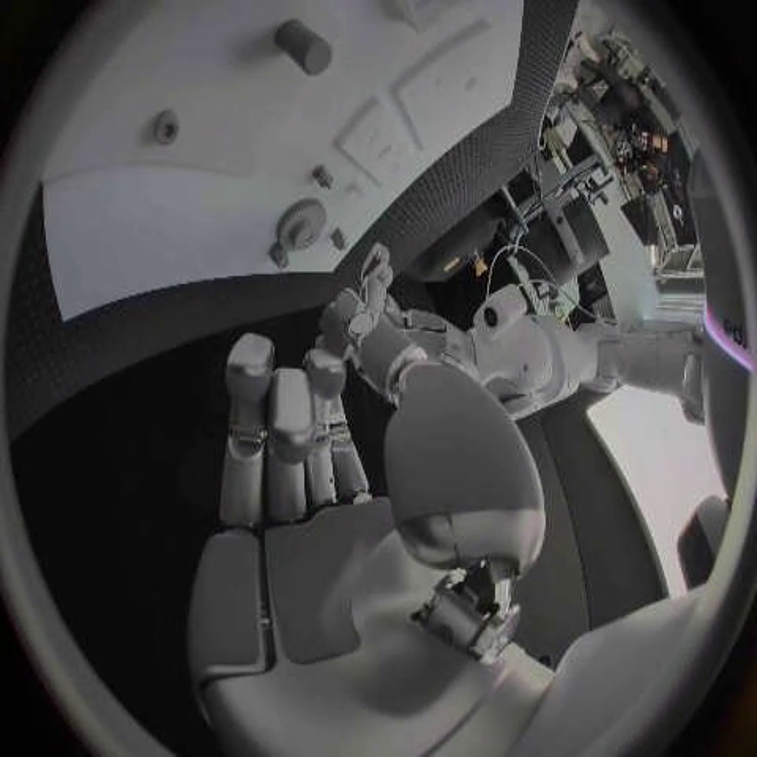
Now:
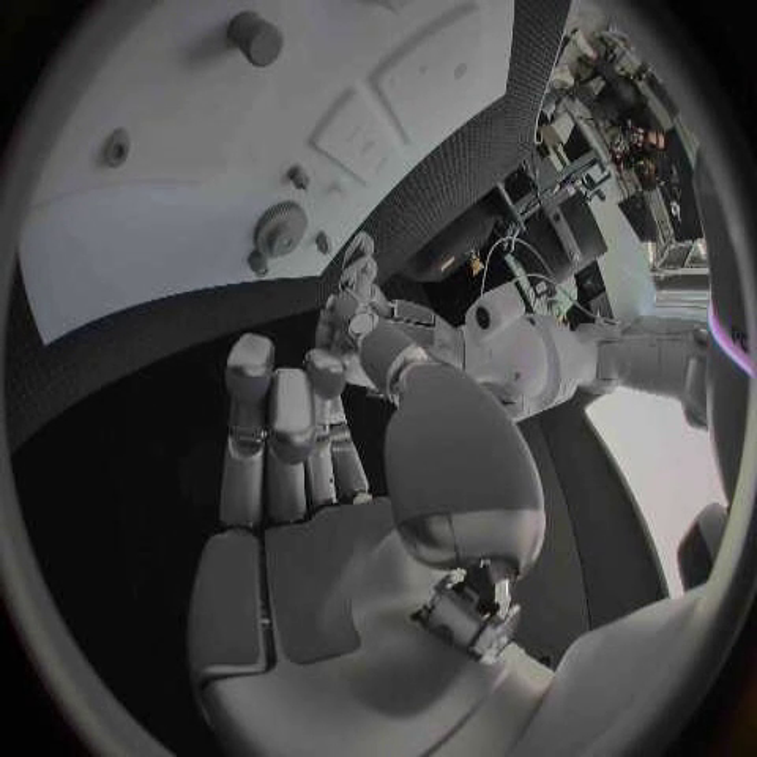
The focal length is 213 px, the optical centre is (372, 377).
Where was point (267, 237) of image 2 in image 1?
[289, 231]
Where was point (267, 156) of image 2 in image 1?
[296, 155]
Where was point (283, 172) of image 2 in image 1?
[308, 171]
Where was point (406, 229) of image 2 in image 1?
[414, 229]
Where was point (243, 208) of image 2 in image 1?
[270, 202]
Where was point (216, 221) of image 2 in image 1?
[245, 212]
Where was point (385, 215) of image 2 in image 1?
[396, 215]
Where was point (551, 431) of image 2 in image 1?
[551, 430]
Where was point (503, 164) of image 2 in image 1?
[508, 168]
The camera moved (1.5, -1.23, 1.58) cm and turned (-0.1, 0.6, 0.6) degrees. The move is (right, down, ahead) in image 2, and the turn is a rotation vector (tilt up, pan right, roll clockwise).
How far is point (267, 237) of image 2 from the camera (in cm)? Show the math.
Same point in image 1: (289, 231)
Lens distortion: too large to triangulate
Depth by eye ≈ 18.5 cm
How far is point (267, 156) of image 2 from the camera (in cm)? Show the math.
Same point in image 1: (296, 155)
Lens distortion: too large to triangulate
Depth by eye ≈ 12.0 cm
